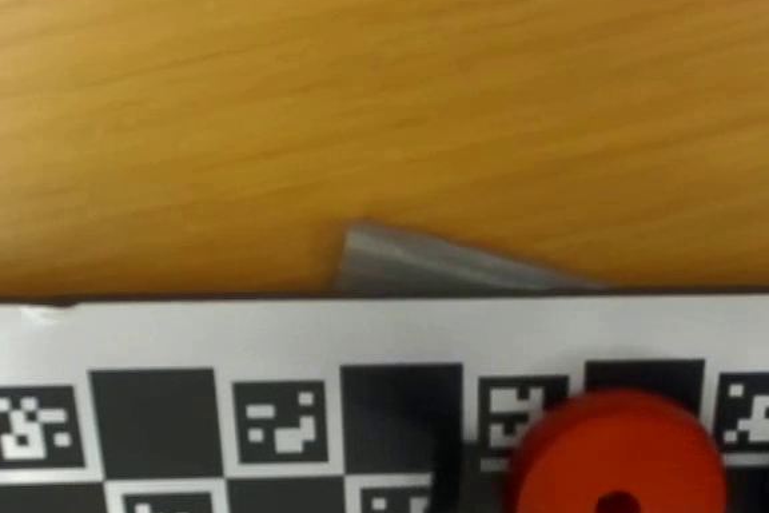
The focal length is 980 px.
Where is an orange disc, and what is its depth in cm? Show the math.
Location: (617, 482)
Edges: (507, 496), (725, 496)
Size in pixels = 725 - 507 = 218 px
Real size ~ 3.5 cm
Depth = focal length * real size / size in pixels = 980 * 3.5 / 218 = 15.7 cm
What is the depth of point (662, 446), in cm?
15.5
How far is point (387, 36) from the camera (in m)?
0.161
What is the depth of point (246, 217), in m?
0.169
